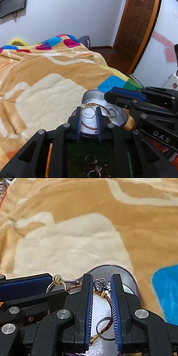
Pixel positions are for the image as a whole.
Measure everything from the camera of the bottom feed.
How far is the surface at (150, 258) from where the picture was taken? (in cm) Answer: 21 cm
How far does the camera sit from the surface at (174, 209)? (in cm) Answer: 26 cm
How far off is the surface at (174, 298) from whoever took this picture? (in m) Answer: 0.17 m
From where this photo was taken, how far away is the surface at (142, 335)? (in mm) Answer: 75 mm
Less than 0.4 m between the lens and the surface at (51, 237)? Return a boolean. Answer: True
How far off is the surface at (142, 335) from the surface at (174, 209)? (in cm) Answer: 25 cm
